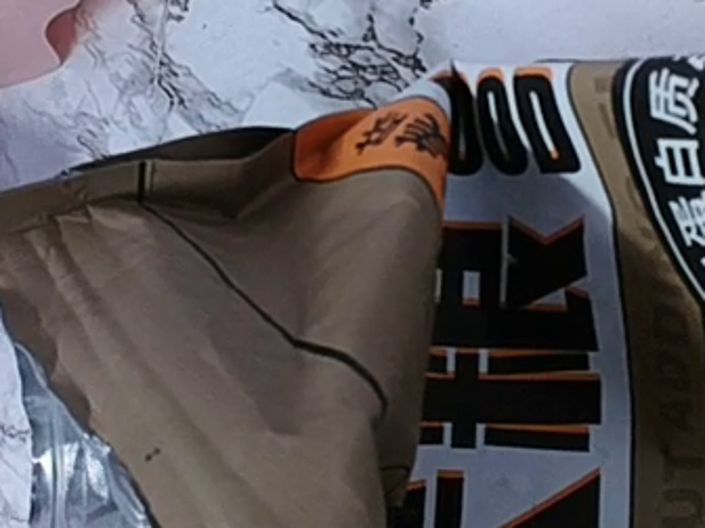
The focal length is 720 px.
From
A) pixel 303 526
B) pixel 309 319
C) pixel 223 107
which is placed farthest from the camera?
pixel 223 107

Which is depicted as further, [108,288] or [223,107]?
[223,107]

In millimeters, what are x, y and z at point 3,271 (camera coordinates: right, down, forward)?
(-51, 2, 97)

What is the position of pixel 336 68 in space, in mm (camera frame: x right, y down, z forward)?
(-5, -62, 224)

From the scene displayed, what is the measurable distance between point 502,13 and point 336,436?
0.171 m

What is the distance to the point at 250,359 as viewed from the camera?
8.6 cm

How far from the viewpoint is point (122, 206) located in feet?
0.353

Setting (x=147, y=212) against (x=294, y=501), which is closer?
(x=294, y=501)

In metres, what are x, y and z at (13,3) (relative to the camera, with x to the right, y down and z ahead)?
(-0.122, -0.090, 0.226)

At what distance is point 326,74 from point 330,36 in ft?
0.045

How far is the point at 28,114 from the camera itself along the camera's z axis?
0.257m

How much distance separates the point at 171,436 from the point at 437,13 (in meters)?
0.177

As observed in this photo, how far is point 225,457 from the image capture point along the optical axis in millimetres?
76

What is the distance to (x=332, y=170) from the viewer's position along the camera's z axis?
4.43 inches

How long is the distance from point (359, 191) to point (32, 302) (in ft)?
0.164

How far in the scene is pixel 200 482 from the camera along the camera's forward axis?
0.242 feet

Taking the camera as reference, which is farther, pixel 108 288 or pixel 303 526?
pixel 108 288

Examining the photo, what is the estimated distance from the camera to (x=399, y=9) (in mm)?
221

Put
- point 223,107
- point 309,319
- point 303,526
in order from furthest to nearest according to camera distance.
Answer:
point 223,107 → point 309,319 → point 303,526

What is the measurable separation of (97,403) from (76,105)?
19.8 cm

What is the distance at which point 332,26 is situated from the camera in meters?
0.227

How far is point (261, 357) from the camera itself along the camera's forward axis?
8.7cm

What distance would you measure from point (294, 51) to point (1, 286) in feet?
0.508
